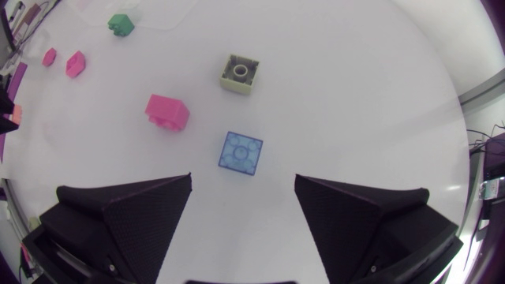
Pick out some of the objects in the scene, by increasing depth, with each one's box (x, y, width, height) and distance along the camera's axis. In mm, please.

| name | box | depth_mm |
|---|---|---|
| pink toy brick | [145, 94, 44, 38] | 141 |
| blue translucent toy brick | [219, 132, 44, 43] | 147 |
| green toy brick | [220, 54, 40, 41] | 161 |
| green toy brick | [108, 14, 27, 22] | 171 |

